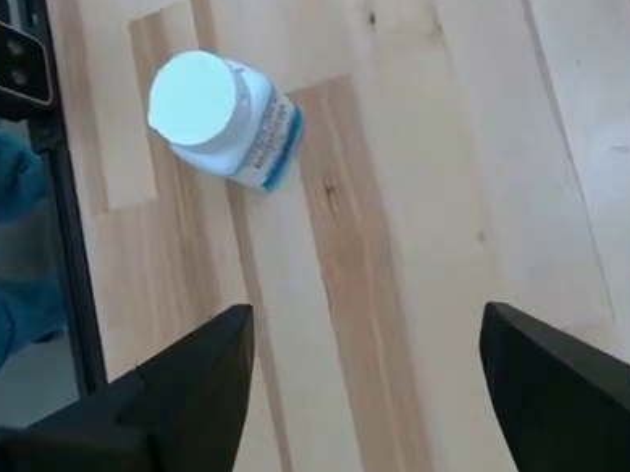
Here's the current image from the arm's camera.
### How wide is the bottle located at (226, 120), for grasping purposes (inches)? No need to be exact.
2 inches

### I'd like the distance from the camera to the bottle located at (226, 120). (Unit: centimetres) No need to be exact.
21 centimetres

